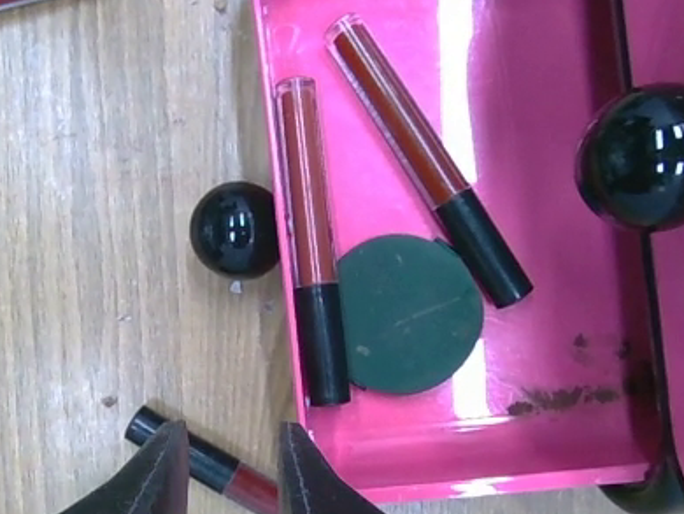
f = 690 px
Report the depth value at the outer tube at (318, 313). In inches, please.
8.4 inches

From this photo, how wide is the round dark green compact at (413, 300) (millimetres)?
44 millimetres

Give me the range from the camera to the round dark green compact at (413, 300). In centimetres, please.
22.0 centimetres

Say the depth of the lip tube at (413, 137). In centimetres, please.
21.4 centimetres

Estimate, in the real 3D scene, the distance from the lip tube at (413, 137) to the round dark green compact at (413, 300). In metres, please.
0.051 metres

